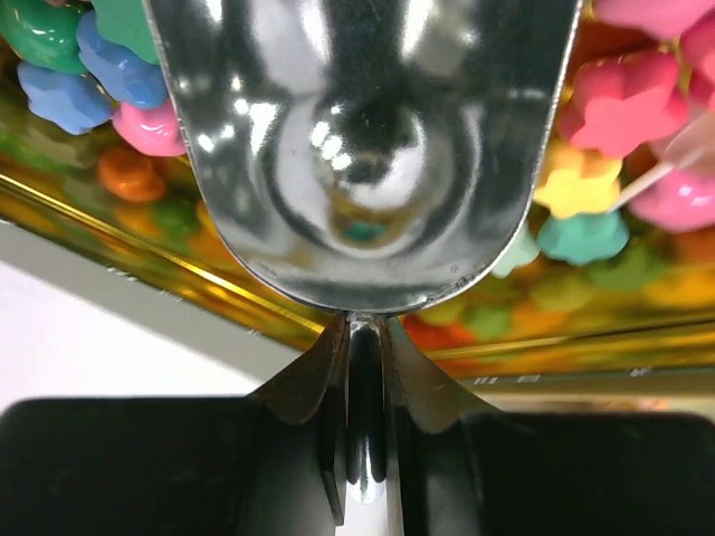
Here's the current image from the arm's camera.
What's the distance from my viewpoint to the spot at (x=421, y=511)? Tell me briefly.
The depth of the spot at (x=421, y=511) is 60 millimetres.
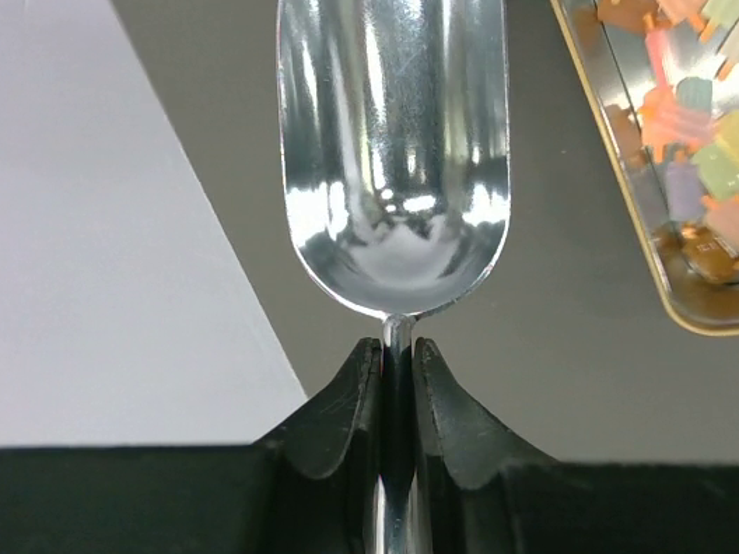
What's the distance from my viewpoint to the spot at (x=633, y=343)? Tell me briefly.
The depth of the spot at (x=633, y=343) is 323 millimetres.
